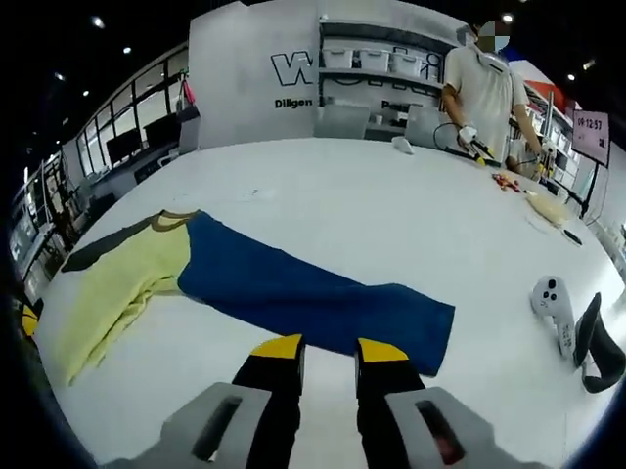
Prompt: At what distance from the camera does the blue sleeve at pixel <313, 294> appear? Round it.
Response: ~21 cm

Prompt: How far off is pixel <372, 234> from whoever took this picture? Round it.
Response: ~30 cm

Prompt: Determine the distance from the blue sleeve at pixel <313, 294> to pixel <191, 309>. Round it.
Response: ~15 cm

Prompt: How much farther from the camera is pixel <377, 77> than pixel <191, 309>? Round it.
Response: ~139 cm

